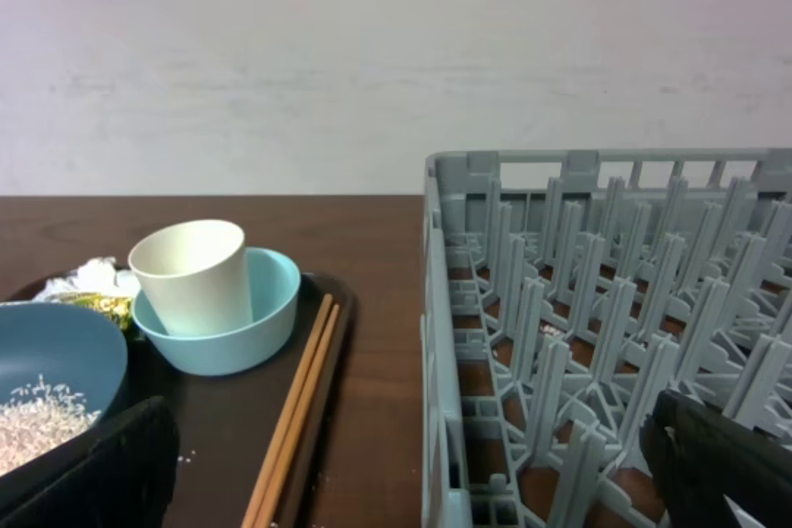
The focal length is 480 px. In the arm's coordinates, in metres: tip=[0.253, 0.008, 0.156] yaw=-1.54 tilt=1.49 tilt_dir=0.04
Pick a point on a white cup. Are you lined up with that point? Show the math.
White cup: pixel (188, 258)
Going straight down, the gripper lands: below the image
Offset right in the image ≈ -0.164 m
Offset up in the image ≈ 0.235 m
Image right, in the arm's axes = (cos(yaw), sin(yaw)) = (cos(-1.54), sin(-1.54)) = (0.031, -1.000)
Image up, in the arm's axes = (-sin(yaw), cos(yaw)) = (1.000, 0.031)
Move = offset right × image right + offset up × image up = -0.164 × (0.031, -1.000) + 0.235 × (1.000, 0.031) = (0.230, 0.171) m
Goal = tip + move = (0.253, 0.008) + (0.230, 0.171) = (0.483, 0.179) m
Distance to move = √(0.230² + 0.171²) = 0.287 m
Lined up (within 0.02 m)? 0.287 ≥ 0.02, so no
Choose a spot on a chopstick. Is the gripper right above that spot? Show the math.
Chopstick: pixel (298, 382)
Going straight down, the gripper lands: below the image
Offset right in the image ≈ -0.082 m
Offset up in the image ≈ 0.180 m
Image right, in the arm's axes = (cos(yaw), sin(yaw)) = (cos(-1.54), sin(-1.54)) = (0.031, -1.000)
Image up, in the arm's axes = (-sin(yaw), cos(yaw)) = (1.000, 0.031)
Move = offset right × image right + offset up × image up = -0.082 × (0.031, -1.000) + 0.180 × (1.000, 0.031) = (0.177, 0.088) m
Goal = tip + move = (0.253, 0.008) + (0.177, 0.088) = (0.430, 0.096) m
Distance to move = √(0.177² + 0.088²) = 0.198 m
Lined up (within 0.02 m)? 0.198 ≥ 0.02, so no
